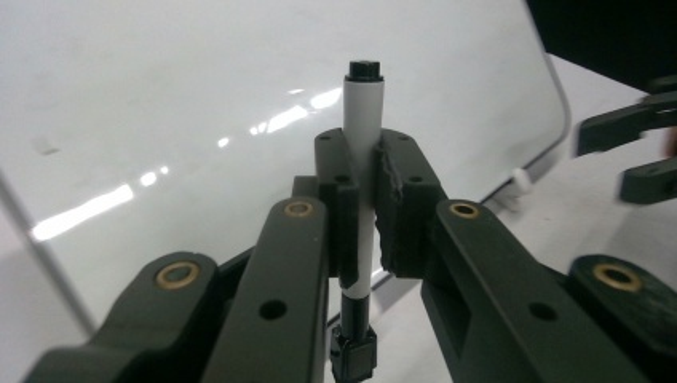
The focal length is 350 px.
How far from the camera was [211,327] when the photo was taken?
61 millimetres

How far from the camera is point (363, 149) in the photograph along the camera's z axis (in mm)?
104

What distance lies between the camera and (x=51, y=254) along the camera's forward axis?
0.465 ft

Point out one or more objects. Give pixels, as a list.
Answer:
- marker [363,168]

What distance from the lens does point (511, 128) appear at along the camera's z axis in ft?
0.932

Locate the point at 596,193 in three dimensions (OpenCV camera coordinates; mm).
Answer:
(238, 3, 314)

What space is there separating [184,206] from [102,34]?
9.0cm

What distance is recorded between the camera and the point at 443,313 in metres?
0.078

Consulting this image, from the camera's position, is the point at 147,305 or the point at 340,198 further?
the point at 340,198

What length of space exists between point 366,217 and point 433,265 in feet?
0.108

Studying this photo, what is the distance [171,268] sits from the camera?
0.211 feet

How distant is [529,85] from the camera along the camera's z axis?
0.993 ft

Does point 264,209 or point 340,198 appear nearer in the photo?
point 340,198

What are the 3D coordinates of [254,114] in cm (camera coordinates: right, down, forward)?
(-4.5, -4.2, 18.9)

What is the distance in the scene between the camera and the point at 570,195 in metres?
0.311

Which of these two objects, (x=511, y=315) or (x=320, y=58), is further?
(x=320, y=58)

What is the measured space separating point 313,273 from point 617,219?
0.339 metres

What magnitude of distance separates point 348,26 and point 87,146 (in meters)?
0.164
